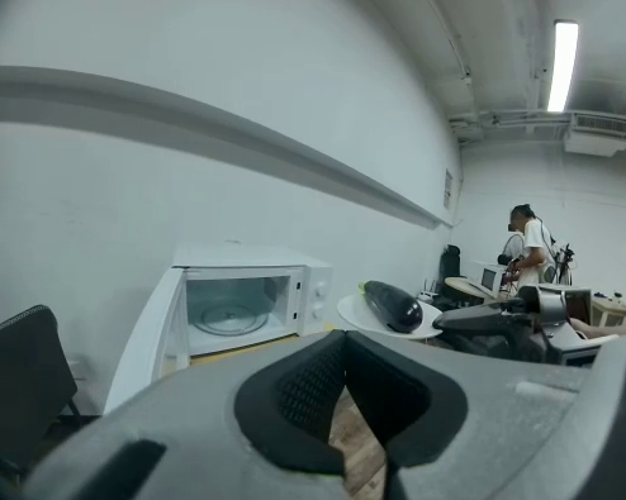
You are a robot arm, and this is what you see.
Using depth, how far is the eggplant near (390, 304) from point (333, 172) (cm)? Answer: Roughly 106.9 cm
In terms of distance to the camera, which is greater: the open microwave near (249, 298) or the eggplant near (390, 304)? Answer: The open microwave
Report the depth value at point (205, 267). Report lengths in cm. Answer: Roughly 42.3 cm
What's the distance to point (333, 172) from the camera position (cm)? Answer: Roughly 114.1 cm
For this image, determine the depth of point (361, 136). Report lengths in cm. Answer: Roughly 102.8 cm
